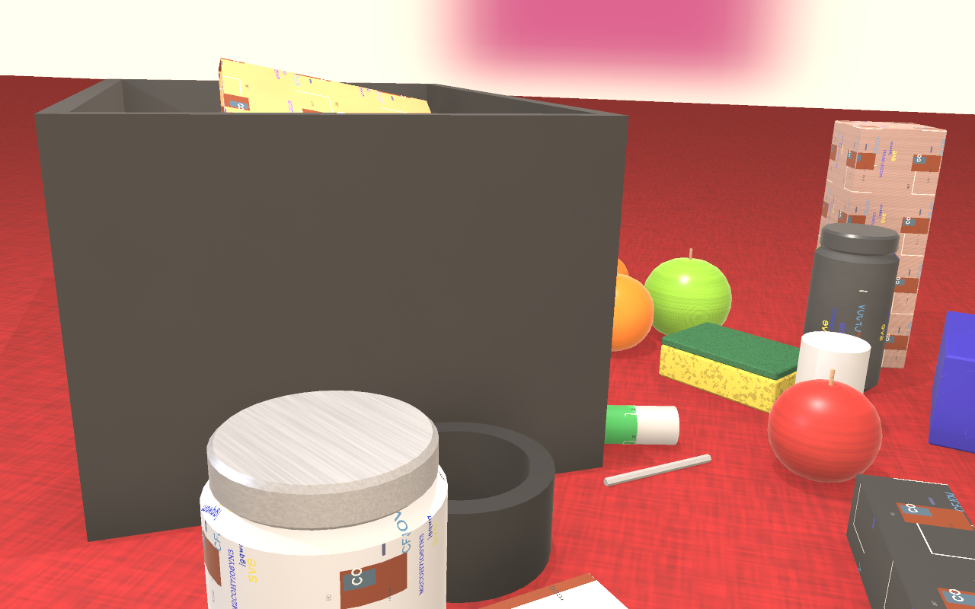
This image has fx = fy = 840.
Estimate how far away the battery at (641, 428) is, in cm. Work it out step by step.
Physical size ≈ 2.5 cm
Edges: (641, 444), (642, 406)
Size in pixels = √((642 - 641)² + (444 - 406)²) = 38 px
Distance = focal length × physical size / size in pixels = 840 × 2.5 / 38 = 55.3 cm
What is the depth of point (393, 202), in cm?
44.4
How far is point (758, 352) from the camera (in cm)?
65.7
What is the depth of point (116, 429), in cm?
43.1
